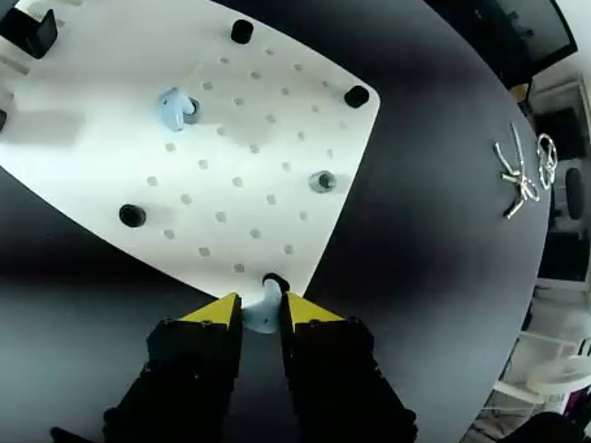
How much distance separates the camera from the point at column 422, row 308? 7.7 inches.
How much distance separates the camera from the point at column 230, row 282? 5.5 inches.
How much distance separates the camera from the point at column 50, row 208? 4.3 inches.
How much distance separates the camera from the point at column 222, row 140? 5.3 inches.
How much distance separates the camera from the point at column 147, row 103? 4.7 inches.
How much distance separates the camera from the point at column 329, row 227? 6.2 inches.
